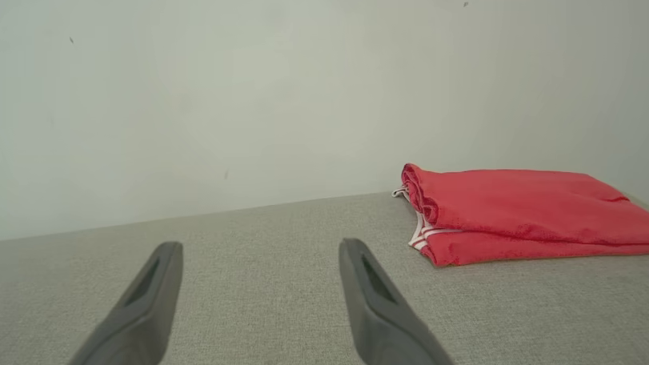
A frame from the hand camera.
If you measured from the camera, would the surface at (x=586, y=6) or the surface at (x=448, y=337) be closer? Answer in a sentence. The surface at (x=448, y=337) is in front.
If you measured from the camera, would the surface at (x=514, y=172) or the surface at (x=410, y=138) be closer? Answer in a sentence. The surface at (x=514, y=172) is in front.
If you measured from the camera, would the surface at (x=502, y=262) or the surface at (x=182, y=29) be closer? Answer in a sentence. The surface at (x=502, y=262) is in front.
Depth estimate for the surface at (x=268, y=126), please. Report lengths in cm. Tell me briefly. Close to 62.8 centimetres.
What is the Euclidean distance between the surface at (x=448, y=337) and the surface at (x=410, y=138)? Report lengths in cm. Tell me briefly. Just about 42.4 centimetres.
